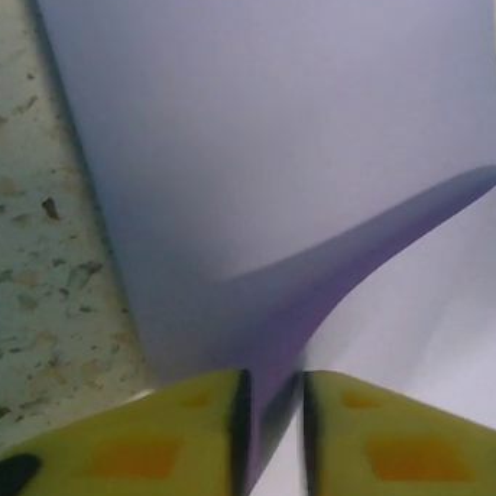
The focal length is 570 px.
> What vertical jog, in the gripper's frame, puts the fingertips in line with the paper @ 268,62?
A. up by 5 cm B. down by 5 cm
A
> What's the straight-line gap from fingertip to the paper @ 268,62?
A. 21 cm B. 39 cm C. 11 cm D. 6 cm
D
